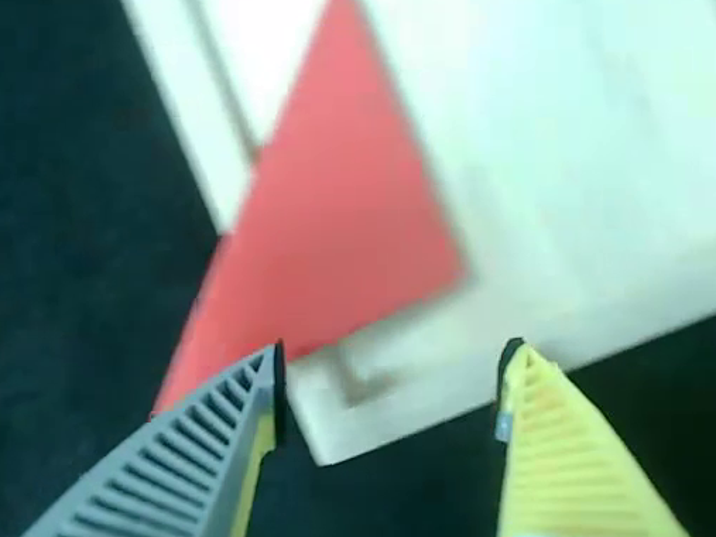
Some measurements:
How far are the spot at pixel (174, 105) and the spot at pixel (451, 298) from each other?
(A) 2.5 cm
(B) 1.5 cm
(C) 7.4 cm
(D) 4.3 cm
(C) 7.4 cm

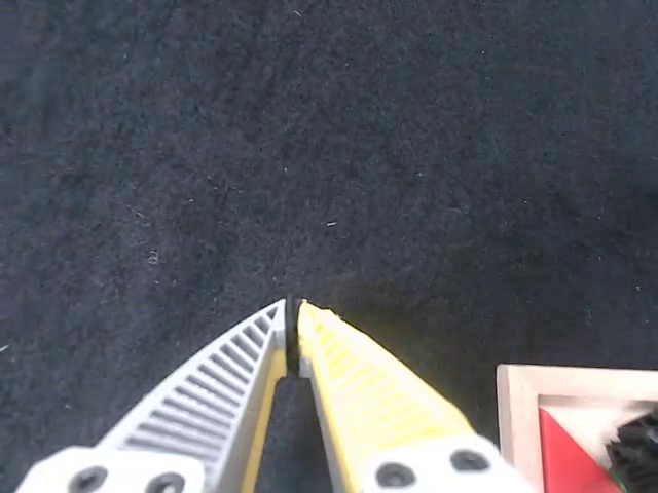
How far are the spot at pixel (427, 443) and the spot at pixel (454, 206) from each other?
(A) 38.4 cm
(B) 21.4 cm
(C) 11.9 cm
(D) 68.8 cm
(C) 11.9 cm

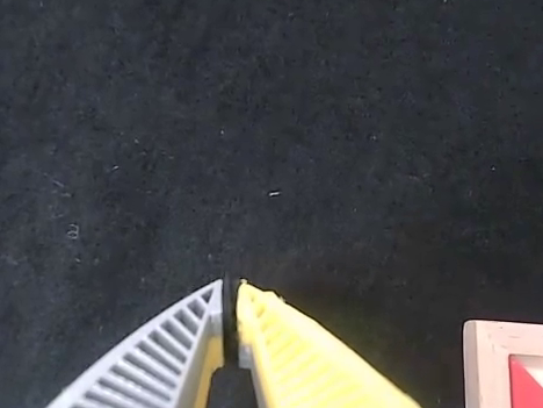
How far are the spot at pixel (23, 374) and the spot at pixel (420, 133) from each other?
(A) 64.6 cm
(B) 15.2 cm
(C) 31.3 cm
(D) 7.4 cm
(B) 15.2 cm

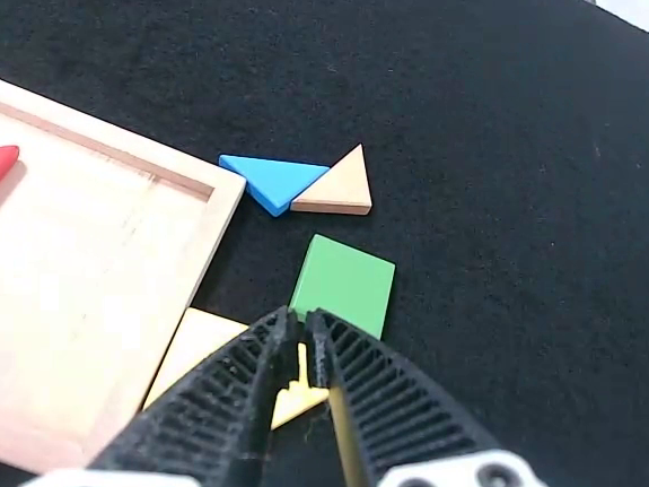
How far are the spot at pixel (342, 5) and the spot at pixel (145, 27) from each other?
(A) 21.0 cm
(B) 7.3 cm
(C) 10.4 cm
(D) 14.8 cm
(C) 10.4 cm

